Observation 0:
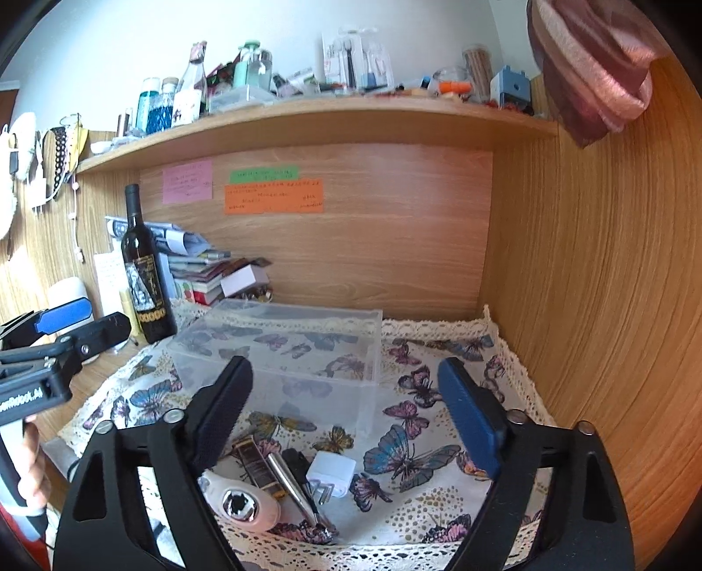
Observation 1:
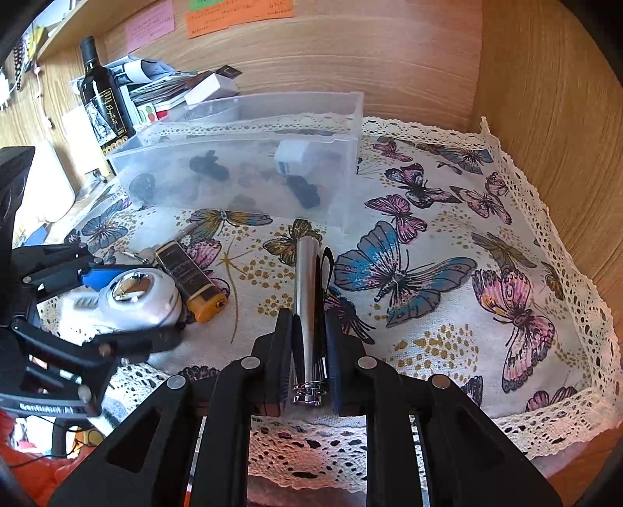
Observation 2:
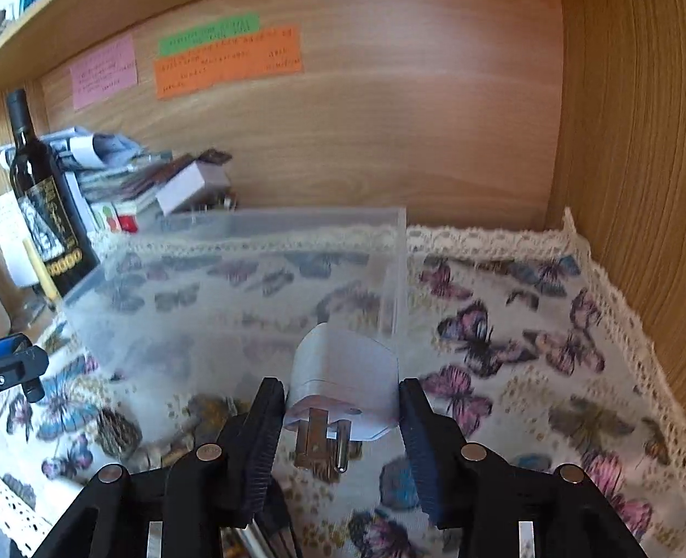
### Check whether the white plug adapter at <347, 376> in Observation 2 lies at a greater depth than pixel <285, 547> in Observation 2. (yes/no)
No

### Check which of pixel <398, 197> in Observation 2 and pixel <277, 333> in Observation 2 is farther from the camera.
pixel <398, 197> in Observation 2

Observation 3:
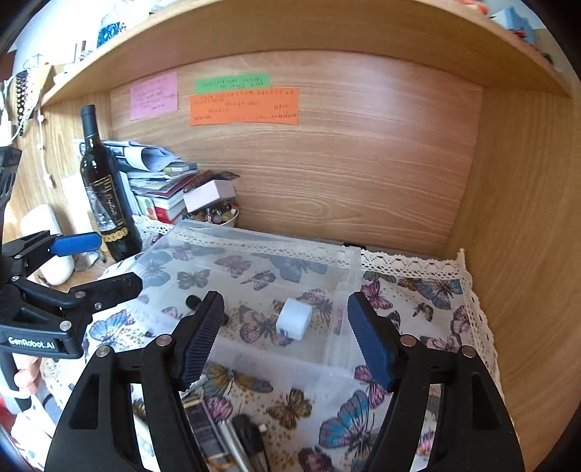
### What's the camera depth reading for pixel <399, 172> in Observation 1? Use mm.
234

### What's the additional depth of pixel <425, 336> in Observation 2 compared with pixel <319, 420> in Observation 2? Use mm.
157

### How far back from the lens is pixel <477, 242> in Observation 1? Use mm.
145

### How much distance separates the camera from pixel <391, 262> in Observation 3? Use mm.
332

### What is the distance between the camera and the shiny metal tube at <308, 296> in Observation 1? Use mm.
124

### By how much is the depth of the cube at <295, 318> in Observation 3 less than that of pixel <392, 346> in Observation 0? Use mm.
207

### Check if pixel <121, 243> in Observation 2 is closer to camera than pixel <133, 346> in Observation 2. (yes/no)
No

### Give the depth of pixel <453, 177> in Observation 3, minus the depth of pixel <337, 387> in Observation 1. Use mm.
228

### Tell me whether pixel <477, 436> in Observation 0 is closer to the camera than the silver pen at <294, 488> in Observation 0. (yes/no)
Yes

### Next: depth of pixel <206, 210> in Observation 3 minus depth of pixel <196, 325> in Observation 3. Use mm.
302

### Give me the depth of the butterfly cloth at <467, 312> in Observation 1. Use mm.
112

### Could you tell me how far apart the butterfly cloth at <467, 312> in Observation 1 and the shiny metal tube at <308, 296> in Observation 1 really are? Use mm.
92

